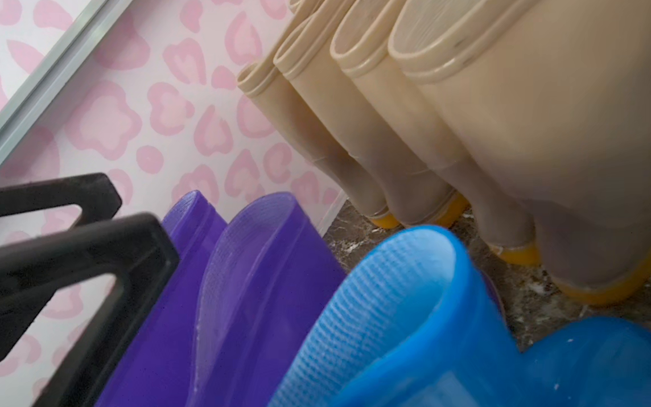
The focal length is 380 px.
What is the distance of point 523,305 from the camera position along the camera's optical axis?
37.0 centimetres

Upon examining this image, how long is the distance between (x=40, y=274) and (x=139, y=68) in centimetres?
47.0

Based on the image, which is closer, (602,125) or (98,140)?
(602,125)

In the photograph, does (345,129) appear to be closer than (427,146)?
No

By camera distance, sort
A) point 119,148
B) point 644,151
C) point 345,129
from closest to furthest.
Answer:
point 644,151
point 345,129
point 119,148

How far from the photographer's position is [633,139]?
0.756 feet

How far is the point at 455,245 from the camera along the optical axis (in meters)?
0.108

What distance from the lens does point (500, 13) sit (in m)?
0.179

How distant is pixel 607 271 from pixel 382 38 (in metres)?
0.227

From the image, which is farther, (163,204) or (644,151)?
(163,204)

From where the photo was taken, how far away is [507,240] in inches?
14.38

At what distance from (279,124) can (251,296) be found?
9.21 inches

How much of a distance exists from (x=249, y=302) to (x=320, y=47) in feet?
0.677

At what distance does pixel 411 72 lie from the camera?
200 mm

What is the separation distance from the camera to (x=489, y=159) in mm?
232

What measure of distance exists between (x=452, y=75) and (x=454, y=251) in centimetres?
10.9

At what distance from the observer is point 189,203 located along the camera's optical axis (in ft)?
0.821

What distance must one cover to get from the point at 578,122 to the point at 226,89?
1.443 feet

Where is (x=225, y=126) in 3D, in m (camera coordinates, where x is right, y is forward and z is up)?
(-0.150, 0.551, 0.104)

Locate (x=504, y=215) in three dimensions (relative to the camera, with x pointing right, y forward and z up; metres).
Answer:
(0.147, 0.345, -0.011)

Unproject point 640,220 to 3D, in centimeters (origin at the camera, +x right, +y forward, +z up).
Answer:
(20.2, 28.0, -1.2)

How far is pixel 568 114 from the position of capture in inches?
8.27

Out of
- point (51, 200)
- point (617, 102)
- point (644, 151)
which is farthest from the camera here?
point (644, 151)
